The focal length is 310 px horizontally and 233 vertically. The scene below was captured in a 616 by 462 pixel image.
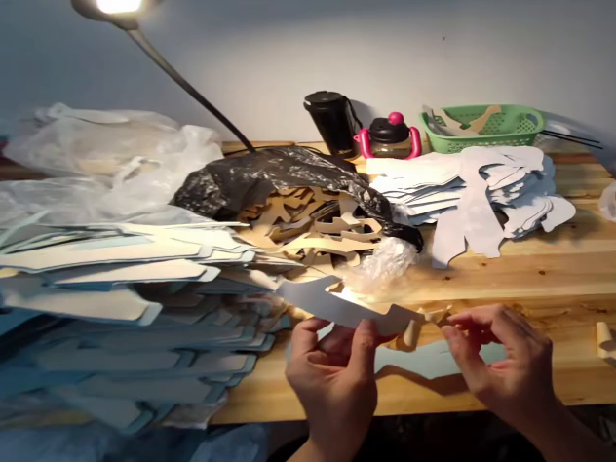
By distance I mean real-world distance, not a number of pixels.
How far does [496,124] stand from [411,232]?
0.535 meters

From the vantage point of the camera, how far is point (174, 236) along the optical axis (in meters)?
0.440

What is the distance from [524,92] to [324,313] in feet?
2.595

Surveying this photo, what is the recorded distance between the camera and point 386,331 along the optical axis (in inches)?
10.85

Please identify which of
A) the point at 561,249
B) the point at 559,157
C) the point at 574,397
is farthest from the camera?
the point at 559,157

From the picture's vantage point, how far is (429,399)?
0.339 metres

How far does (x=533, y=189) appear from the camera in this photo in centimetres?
46.1

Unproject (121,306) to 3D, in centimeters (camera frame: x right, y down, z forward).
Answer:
(-15.3, 8.9, 38.1)

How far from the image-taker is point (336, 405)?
0.242 m

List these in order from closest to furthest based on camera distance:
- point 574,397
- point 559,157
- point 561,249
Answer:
point 574,397
point 561,249
point 559,157

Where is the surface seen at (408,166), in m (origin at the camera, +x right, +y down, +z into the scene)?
(0.182, -0.167, 0.580)

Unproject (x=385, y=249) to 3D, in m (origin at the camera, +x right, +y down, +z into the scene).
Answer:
(0.110, 0.039, 0.465)

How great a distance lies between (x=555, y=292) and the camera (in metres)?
0.358

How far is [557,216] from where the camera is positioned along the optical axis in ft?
1.338

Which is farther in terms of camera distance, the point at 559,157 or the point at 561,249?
the point at 559,157

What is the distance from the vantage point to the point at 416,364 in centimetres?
35.4

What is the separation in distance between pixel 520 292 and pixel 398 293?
0.594 ft

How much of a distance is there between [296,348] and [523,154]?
1.847 ft

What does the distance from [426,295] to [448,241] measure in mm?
123

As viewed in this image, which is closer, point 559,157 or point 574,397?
point 574,397

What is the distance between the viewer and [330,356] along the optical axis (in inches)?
11.08

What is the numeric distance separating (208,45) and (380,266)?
729mm

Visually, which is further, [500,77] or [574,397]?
[500,77]
